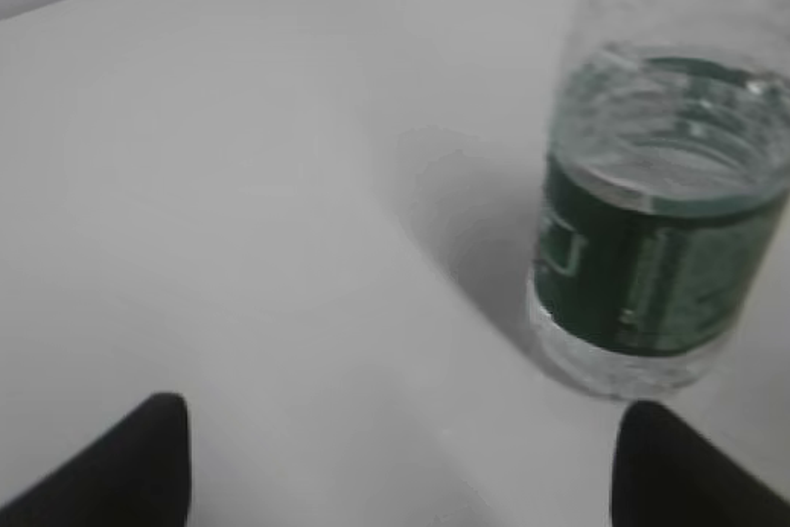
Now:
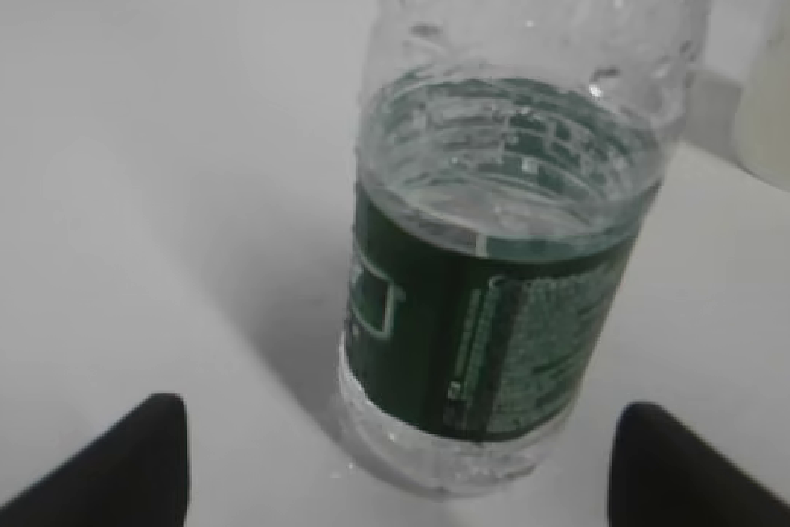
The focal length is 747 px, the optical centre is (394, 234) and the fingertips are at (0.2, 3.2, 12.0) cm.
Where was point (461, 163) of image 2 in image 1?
[637, 131]
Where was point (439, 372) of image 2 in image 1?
[614, 302]
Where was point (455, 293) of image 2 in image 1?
[629, 241]
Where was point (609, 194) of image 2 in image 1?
[771, 154]
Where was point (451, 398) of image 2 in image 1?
[624, 322]
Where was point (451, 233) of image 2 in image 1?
[625, 194]
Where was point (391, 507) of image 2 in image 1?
[572, 409]
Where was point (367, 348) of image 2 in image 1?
[554, 283]
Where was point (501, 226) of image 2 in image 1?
[669, 187]
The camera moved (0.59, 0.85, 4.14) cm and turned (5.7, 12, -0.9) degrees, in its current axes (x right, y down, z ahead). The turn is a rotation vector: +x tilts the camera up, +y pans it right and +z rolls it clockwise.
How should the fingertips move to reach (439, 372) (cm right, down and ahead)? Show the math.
Same point in image 1: (614, 302)
Lens distortion: small
Corrected for the turn = (614, 302) rotated by (-5.7, -12, 0.9) degrees = (452, 376)
Parallax in x = 452 - 439 = 13 px
Pixels from centre = 452 - 394 = 58 px
Depth = (focal length · move right - pixels from centre · move ahead) / parallax = (747 · 0.59 - 58 · 4.14) / 13 = (440.73 - 240.12) / 13 = 200.61 / 13 = 15.4 cm
Right of the camera = (x - centre x) · depth / focal length = (439 - 394) · 15.4 / 747 = 0.9 cm
Down from the camera = (y - centre y) · depth / focal length = (372 - 234) · 15.4 / 747 = 2.8 cm
Offset = (right, down, depth) - fingertips = (0.9, 2.8, 15.4) - (0.2, 3.2, 12.0) = (0.7, -0.4, 3.4) cm
If I closed now, would that point be between the fingertips? no
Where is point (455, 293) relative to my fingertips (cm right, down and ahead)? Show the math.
Same point in image 1: (629, 241)
Lens distortion: small
Corrected for the turn = (629, 241) rotated by (-5.7, -12, 0.9) degrees = (466, 316)
Parallax in y = 316 - 293 = 23 px
Pixels from centre = 316 - 234 = 82 px
Depth = (focal length · move down - pixels from centre · move ahead) / parallax = (747 · 0.85 - 82 · 4.14) / 23 = (634.95 - 339.48) / 23 = 295.47 / 23 = 12.8 cm
Right of the camera = (x - centre x) · depth / focal length = (455 - 394) · 12.8 / 747 = 1.0 cm
Down from the camera = (y - centre y) · depth / focal length = (293 - 234) · 12.8 / 747 = 1.0 cm
Offset = (right, down, depth) - fingertips = (1.0, 1.0, 12.8) - (0.2, 3.2, 12.0) = (0.8, -2.2, 0.8) cm
If I closed now, would that point be between the fingertips? no
